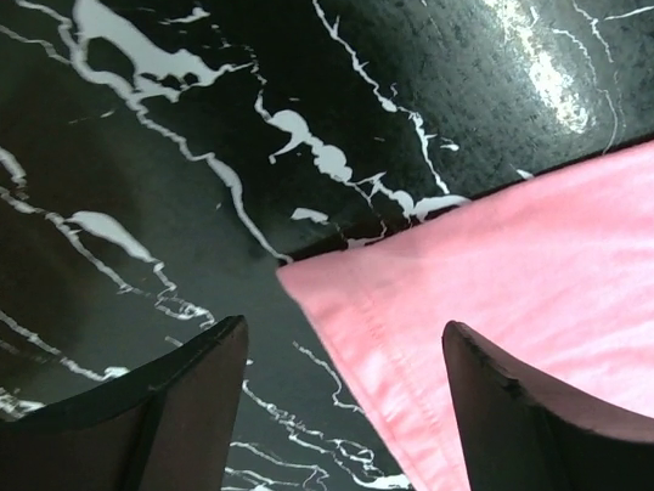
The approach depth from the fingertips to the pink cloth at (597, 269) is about 0.03 meters.
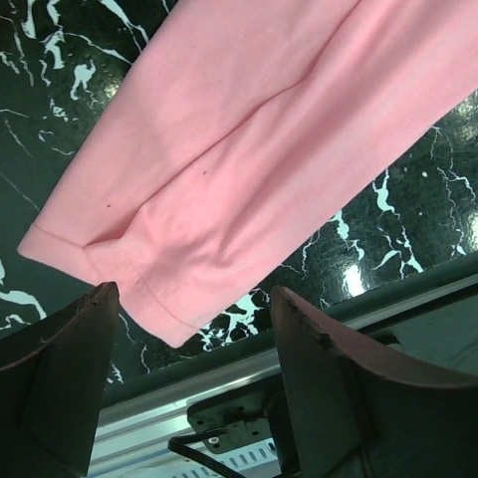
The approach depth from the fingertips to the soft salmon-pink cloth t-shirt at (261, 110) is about 0.12 meters.
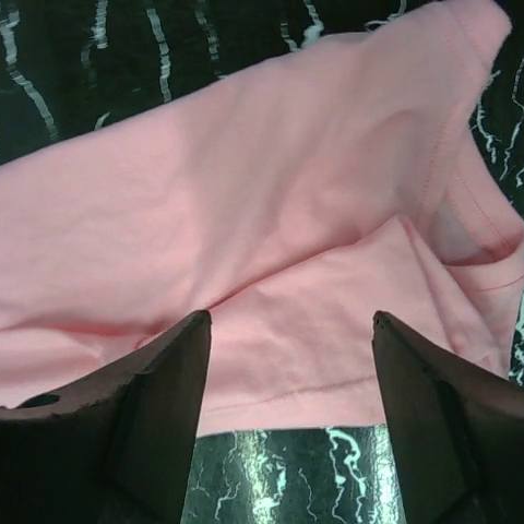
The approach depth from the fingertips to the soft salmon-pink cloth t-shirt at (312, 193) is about 0.08 meters.
